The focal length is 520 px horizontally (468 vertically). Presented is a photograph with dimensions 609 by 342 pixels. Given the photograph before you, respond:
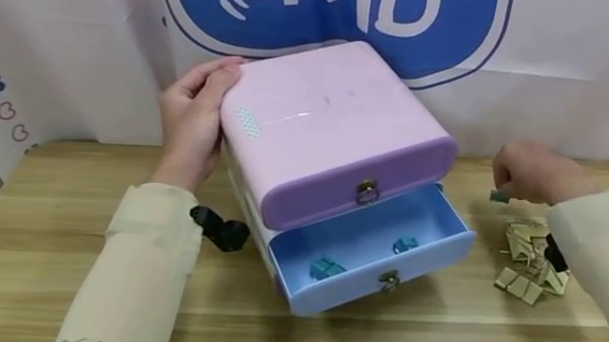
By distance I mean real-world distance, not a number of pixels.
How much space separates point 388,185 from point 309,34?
26.1cm

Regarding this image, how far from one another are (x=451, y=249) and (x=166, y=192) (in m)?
0.276

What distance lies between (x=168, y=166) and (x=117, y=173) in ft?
1.008

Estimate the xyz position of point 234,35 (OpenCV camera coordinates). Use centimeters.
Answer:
(-8.1, -17.9, 63.2)

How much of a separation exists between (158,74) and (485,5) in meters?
0.425

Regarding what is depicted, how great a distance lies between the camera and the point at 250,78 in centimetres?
54.5

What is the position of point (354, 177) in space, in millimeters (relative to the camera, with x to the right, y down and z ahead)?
(46, 7, 468)

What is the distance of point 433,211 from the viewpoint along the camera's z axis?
0.583m

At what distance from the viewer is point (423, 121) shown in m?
0.503

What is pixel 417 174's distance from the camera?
0.489m

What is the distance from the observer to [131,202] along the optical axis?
46.6cm

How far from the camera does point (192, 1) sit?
59.6 centimetres

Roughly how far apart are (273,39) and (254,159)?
0.774ft

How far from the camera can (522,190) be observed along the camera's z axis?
549 mm

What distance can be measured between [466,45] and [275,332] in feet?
1.415

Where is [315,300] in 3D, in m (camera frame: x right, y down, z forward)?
(0.011, 0.133, 0.480)

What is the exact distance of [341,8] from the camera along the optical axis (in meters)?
0.615

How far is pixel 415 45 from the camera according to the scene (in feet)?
1.994
